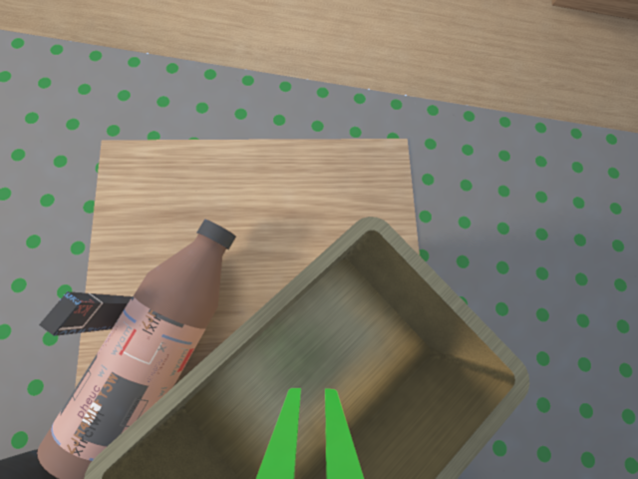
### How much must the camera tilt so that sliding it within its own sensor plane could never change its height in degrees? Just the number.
12

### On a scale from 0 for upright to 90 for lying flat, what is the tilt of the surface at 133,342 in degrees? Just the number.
86

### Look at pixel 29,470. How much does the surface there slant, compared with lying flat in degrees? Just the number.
81

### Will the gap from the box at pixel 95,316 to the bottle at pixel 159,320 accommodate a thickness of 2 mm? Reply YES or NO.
YES

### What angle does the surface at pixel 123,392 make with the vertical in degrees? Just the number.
72

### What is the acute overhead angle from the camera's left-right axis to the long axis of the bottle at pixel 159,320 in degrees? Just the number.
63

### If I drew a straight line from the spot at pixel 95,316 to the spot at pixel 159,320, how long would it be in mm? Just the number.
46

